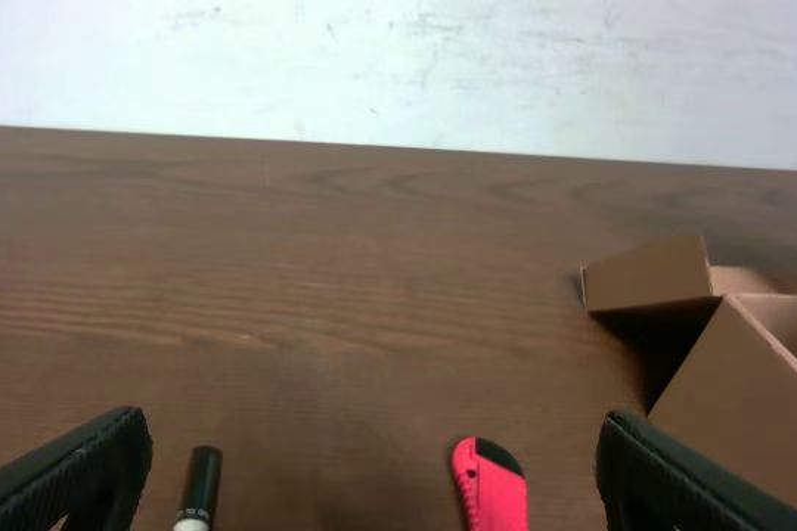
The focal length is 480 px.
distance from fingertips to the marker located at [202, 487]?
174 mm away.
